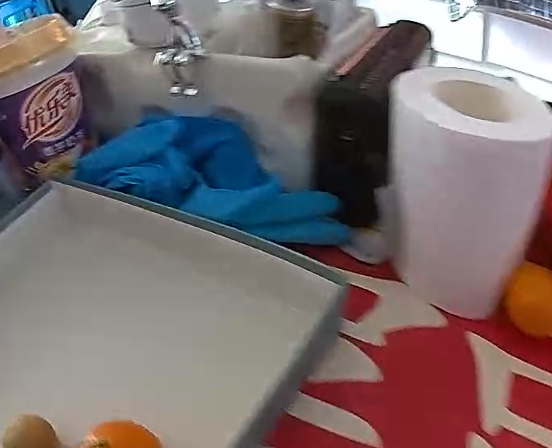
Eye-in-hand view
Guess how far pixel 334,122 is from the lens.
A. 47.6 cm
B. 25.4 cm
B
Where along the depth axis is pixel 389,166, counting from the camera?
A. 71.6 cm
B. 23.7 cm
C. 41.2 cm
B
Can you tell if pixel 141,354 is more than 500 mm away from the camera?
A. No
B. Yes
A
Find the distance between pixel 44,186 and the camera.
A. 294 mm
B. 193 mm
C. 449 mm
A
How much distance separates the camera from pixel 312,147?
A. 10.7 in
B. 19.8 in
A
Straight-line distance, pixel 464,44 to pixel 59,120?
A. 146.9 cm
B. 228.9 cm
A
